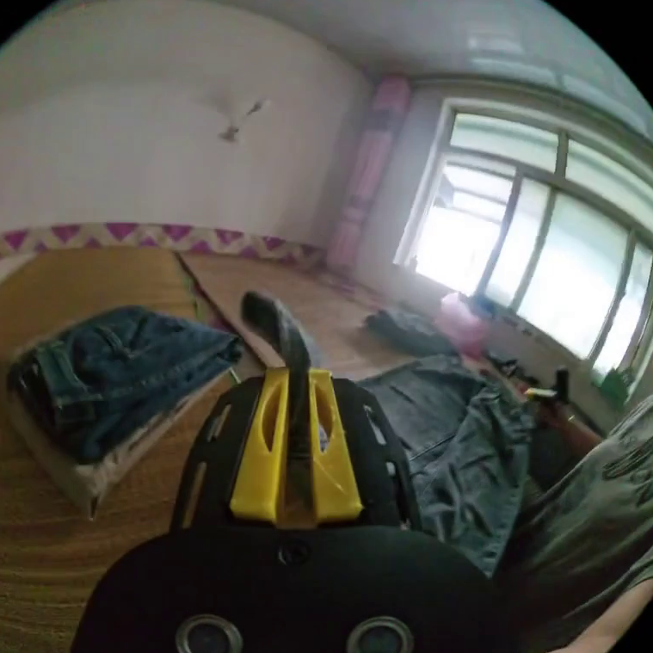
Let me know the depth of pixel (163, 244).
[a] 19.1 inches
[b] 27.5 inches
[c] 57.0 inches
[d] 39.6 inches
c
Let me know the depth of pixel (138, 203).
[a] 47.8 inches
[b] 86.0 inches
a
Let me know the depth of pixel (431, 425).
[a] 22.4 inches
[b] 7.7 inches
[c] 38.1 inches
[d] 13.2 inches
a
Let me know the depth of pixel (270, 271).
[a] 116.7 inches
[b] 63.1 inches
b
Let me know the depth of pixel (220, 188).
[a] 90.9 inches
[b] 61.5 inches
b
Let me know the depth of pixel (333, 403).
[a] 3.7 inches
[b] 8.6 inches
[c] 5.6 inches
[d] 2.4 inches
a
